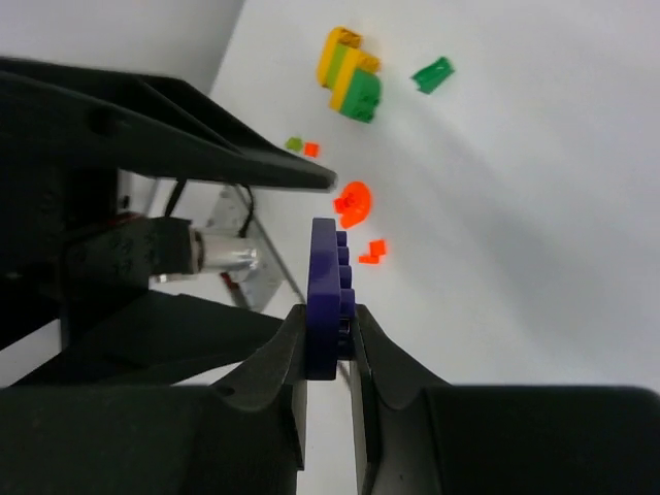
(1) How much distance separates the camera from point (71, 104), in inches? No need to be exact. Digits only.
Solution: 4
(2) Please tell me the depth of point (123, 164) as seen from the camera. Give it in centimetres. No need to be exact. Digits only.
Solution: 11
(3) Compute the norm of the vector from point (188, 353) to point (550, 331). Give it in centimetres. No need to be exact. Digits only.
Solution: 28
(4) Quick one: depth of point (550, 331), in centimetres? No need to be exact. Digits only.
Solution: 32
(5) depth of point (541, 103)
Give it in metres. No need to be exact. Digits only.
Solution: 0.31
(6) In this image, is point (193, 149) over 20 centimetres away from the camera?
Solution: no
